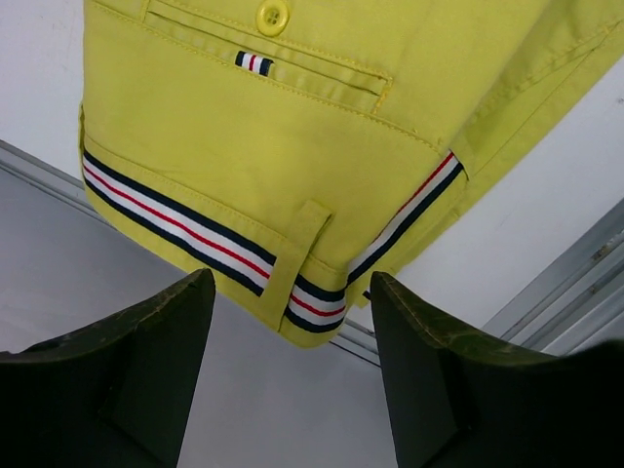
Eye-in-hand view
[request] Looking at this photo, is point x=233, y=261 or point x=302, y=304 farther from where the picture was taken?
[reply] Of point x=233, y=261 and point x=302, y=304, the one sitting further away is point x=233, y=261.
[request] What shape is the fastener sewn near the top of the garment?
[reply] Round
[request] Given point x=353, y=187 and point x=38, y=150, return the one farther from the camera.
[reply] Between point x=353, y=187 and point x=38, y=150, the more distant from the lens is point x=38, y=150.
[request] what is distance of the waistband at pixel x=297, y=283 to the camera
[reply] Seen from the camera, the waistband at pixel x=297, y=283 lies at a depth of 14.4 centimeters.
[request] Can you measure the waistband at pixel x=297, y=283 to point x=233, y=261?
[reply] The distance from the waistband at pixel x=297, y=283 to point x=233, y=261 is 3.8 centimeters.
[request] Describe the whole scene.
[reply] A yellow garment with a striped band lies across a white surface, partly hanging over its edge. Two black gripper fingers reach in from the bottom of the view. A plain grey area lies below the surface's edge.
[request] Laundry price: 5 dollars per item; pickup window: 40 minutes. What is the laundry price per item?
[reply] 5 dollars
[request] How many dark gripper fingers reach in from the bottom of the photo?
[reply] Two gripper fingers are visible.
